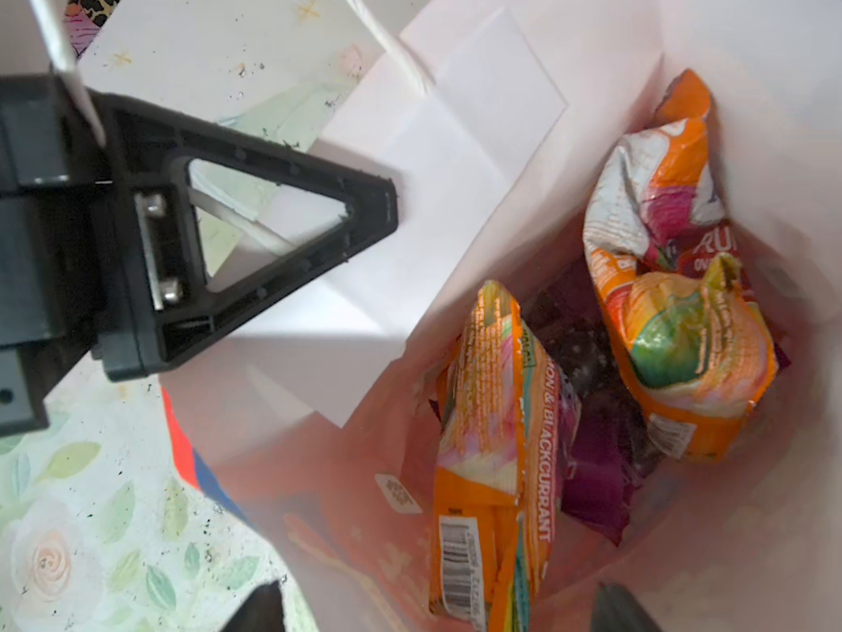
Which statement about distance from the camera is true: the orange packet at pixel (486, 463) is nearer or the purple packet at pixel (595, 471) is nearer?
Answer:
the orange packet is nearer
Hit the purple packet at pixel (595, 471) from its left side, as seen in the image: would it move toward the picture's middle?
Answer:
no
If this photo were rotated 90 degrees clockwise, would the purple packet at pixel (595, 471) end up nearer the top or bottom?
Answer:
bottom
